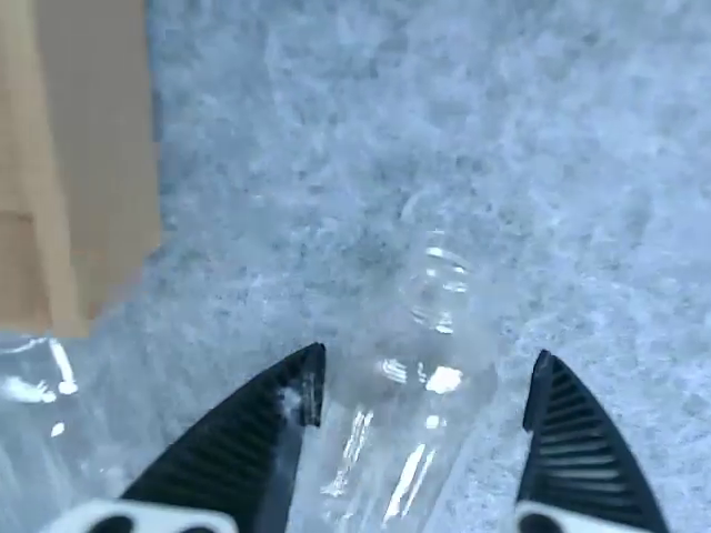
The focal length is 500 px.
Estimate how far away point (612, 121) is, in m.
0.110
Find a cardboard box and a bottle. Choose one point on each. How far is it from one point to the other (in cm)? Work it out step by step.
Cardboard box: at (80, 221), depth ≈ 8.8 cm
Bottle: at (418, 378), depth ≈ 14.9 cm
Difference across the image ≈ 7.7 cm
Depth difference = 14.9 - 8.8 = 6.1 cm
Distance = sqrt(difference across the image^2 + depth difference^2) = sqrt(7.7^2 + 6.1^2) = 9.8 cm
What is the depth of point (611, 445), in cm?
8.8
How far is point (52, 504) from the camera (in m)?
0.193
